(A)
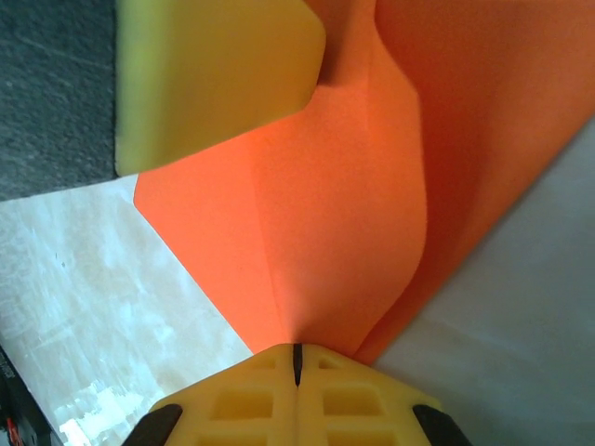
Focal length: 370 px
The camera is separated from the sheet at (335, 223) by 80 mm.
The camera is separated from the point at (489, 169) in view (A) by 59 mm.
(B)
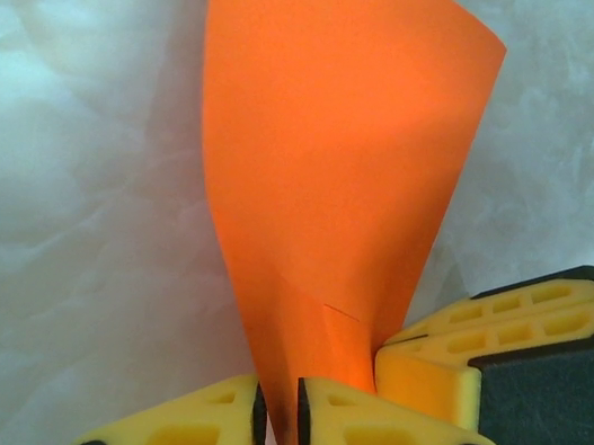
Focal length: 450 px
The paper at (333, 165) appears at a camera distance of 134 mm.
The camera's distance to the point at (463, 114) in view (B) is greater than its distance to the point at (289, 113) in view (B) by 35 mm.
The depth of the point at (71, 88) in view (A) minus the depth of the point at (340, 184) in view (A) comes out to -36 mm.
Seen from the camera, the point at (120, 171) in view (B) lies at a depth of 107 mm.
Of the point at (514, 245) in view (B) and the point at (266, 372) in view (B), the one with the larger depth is the point at (514, 245) in view (B).
